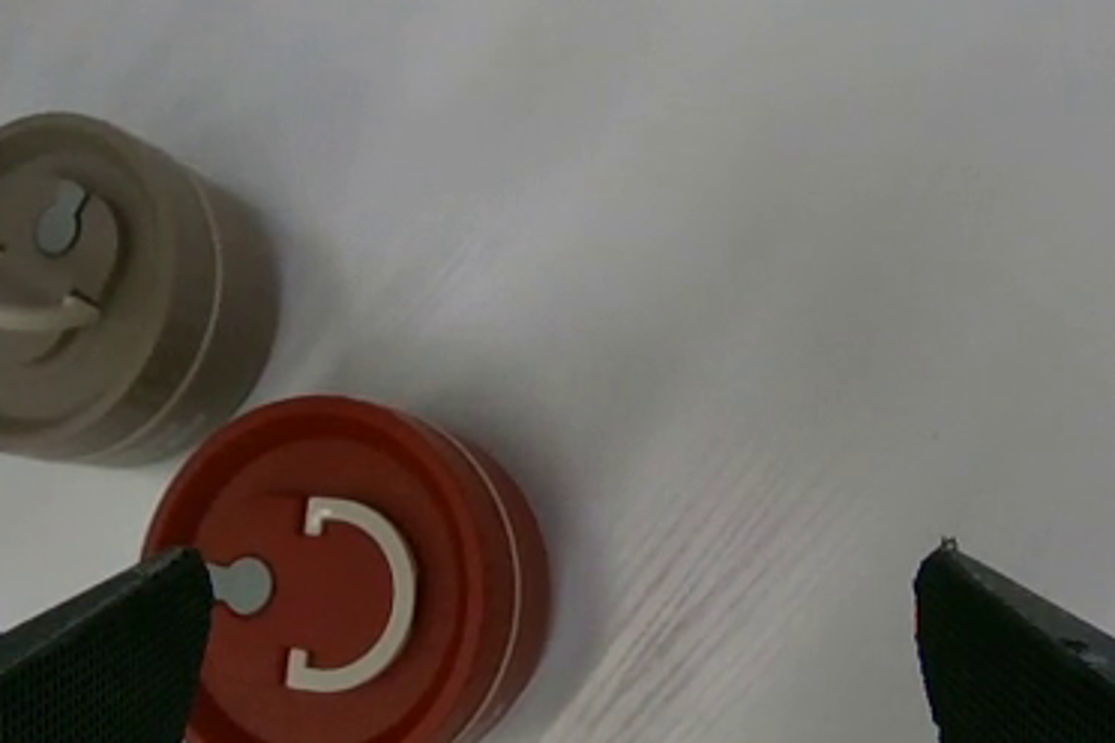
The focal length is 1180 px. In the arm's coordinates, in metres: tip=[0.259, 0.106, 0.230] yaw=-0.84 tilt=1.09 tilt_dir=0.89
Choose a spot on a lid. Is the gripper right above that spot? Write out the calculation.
Lid: pixel (367, 546)
Going straight down, the gripper lands at: (775, 615)
Offset right in the picture ≈ -0.107 m
Offset up in the picture ≈ 0.018 m
Picture right, in the arm's axes = (cos(yaw), sin(yaw)) = (cos(-0.84), sin(-0.84)) = (0.667, -0.745)
Picture up, in the arm's axes = (-sin(yaw), cos(yaw)) = (0.745, 0.667)
Move = offset right × picture right + offset up × picture up = -0.107 × (0.667, -0.745) + 0.018 × (0.745, 0.667) = (-0.058, 0.092) m
Target = tip + move = (0.259, 0.106) + (-0.058, 0.092) = (0.201, 0.198) m
Length of the move = √((-0.058)² + 0.092²) = 0.109 m
Lined up (within 0.02 m)? 0.109 ≥ 0.02, so no
